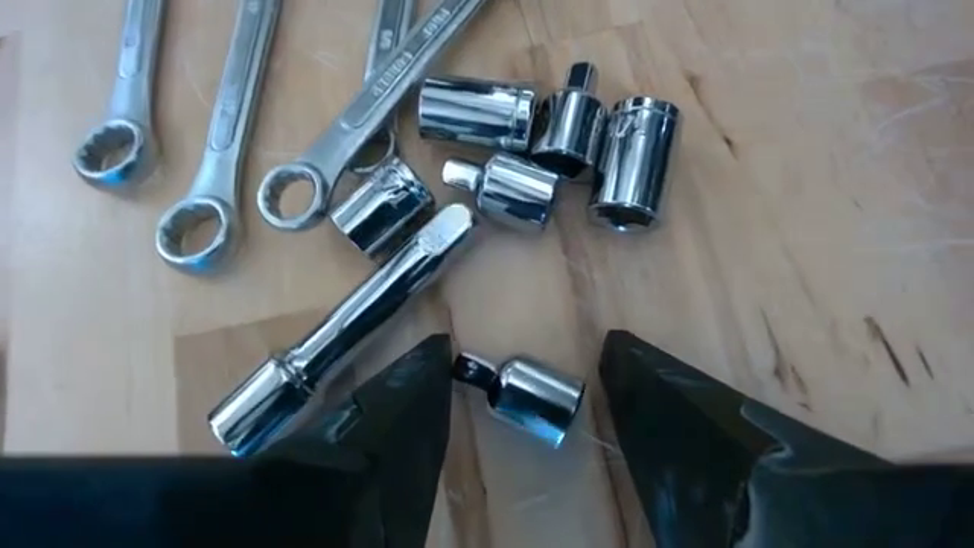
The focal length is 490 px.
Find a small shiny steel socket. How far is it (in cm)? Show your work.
Pixel: (536, 395)
Edges: (500, 417), (530, 357)
Apparent size = sqrt((530 - 500)^2 + (417 - 357)^2) = 67 px
Real size: about 1.3 cm
Distance = focal length * real size / apparent size = 490 * 1.3 / 67 = 9.5 cm
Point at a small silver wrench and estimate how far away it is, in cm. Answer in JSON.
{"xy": [116, 157], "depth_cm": 12.5}
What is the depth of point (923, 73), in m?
0.109
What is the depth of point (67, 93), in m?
0.132
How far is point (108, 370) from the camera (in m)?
0.115
